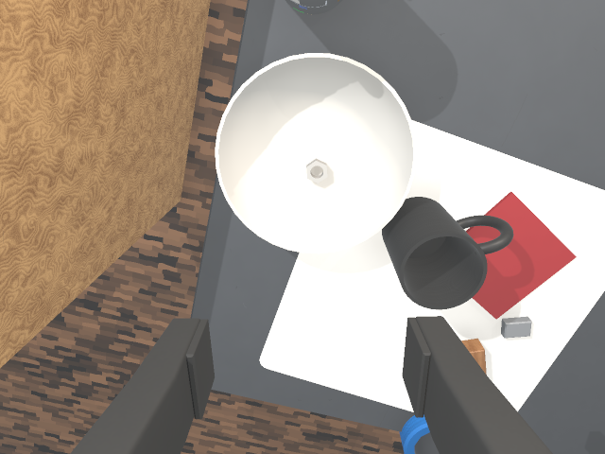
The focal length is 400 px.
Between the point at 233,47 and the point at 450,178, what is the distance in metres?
0.725

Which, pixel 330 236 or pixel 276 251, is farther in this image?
pixel 276 251

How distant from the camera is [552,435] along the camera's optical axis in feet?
1.658

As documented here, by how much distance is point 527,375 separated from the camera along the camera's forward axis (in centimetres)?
47.2

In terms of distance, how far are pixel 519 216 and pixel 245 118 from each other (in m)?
0.284

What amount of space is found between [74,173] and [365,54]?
1.304 feet

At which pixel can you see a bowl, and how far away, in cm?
[305, 130], 37.4 cm

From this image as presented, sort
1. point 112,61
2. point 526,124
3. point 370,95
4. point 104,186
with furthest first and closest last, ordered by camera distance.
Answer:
1. point 104,186
2. point 112,61
3. point 526,124
4. point 370,95

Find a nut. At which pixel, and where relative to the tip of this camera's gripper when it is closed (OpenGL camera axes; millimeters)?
[314,177], offset (10, 79, -279)

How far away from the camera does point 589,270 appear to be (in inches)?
16.54

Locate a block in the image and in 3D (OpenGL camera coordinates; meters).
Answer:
[516,327], at (0.235, -0.110, -0.435)

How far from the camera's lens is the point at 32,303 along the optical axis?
1.627 feet

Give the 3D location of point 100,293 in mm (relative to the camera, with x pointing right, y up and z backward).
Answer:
(-603, -199, -1188)

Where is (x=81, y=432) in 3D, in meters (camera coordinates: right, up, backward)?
(-0.776, -0.723, -1.398)

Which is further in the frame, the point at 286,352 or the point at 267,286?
the point at 286,352

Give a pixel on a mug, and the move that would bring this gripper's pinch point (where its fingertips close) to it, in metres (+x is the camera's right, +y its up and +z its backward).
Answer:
(442,258), offset (0.138, 0.000, -0.291)

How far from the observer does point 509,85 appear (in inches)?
14.10

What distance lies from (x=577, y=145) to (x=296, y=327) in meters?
0.340

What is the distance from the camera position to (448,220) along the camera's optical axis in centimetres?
33.6

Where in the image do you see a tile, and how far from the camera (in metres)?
(519, 258), 0.413 metres

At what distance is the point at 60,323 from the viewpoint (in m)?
1.232

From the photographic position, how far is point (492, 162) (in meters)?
0.383
